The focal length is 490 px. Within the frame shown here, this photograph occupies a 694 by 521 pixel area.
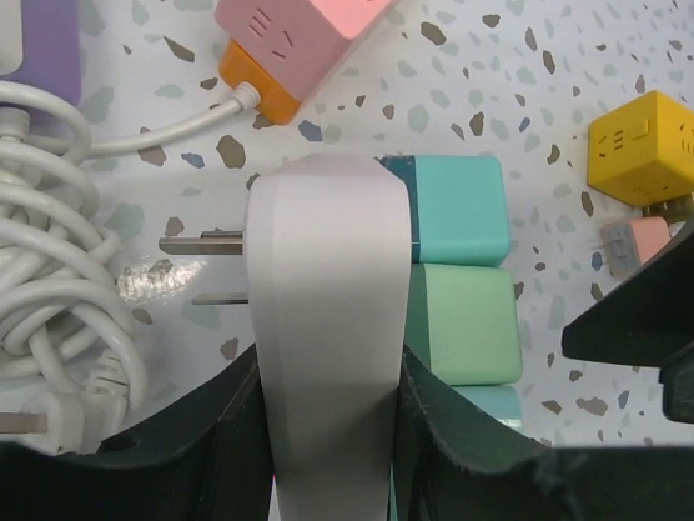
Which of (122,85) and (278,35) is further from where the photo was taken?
(122,85)

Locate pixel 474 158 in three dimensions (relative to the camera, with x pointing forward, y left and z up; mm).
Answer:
(176, -47, 37)

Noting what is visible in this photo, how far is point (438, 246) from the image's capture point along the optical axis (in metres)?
0.165

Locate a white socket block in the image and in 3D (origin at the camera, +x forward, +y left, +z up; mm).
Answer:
(328, 285), at (87, 3, -4)

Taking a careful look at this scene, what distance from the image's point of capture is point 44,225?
194mm

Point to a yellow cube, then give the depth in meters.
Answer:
[647, 149], 0.335 meters

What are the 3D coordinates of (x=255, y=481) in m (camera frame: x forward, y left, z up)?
(0.102, 0.019, -0.046)

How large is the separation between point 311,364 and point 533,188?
0.304 m

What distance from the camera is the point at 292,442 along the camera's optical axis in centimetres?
11.0

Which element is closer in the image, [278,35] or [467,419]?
[467,419]

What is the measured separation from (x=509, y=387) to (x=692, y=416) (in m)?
0.055

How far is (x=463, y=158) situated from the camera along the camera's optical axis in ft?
0.577

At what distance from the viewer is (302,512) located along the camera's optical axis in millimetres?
126

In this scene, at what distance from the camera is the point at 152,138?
243mm

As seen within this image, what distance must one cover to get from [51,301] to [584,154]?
0.377m

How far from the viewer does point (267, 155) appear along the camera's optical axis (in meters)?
0.272

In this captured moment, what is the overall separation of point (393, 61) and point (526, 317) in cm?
19.3

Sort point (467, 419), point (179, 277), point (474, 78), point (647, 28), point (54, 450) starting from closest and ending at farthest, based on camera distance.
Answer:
1. point (467, 419)
2. point (54, 450)
3. point (179, 277)
4. point (474, 78)
5. point (647, 28)

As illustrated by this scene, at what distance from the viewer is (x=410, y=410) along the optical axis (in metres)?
0.091
